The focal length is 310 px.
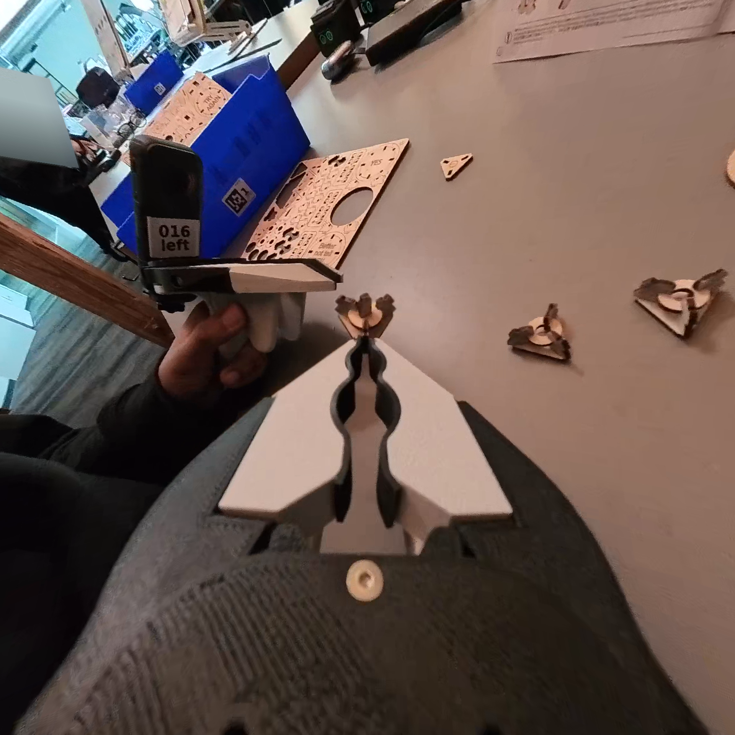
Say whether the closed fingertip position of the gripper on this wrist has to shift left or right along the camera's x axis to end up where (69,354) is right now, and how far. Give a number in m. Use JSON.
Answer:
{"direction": "left", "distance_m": 2.820}

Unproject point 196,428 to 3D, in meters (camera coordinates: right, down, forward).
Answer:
(-0.152, 0.054, 0.274)

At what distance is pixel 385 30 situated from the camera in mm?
422

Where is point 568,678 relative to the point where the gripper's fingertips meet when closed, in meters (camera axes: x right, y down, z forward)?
(0.026, 0.055, -0.112)

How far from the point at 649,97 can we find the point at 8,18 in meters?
6.786

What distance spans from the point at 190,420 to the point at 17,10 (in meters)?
6.672

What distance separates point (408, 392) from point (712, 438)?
0.447 feet

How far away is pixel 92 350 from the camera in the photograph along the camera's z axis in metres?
2.683

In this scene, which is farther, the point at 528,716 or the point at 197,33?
the point at 197,33

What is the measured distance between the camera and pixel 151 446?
0.271 metres

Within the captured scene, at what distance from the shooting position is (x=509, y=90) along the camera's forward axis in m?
0.287

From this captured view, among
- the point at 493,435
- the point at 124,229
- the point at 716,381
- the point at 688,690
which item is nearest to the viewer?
the point at 493,435

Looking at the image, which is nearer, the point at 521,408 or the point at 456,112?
the point at 521,408

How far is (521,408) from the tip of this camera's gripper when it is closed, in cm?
9.3

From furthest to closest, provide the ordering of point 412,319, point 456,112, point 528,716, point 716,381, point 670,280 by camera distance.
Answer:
point 456,112
point 412,319
point 670,280
point 716,381
point 528,716

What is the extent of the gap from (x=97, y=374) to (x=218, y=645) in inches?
123.86

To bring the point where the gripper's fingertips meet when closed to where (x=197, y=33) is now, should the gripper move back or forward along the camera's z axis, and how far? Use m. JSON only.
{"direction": "forward", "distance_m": 0.695}

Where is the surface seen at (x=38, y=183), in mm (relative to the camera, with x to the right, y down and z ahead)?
(-1688, -942, 1580)

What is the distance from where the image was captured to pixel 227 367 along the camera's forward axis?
0.804ft

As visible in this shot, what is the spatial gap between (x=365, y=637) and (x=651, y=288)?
19.2 centimetres

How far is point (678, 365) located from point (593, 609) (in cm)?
14.9

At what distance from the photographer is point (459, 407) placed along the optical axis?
92mm

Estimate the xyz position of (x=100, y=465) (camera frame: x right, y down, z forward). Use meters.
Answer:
(-0.238, 0.088, 0.275)

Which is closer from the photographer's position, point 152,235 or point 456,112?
point 152,235

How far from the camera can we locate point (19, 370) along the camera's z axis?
341.8 centimetres

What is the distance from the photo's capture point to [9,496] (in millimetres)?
194

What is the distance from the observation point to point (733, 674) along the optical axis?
0.103m
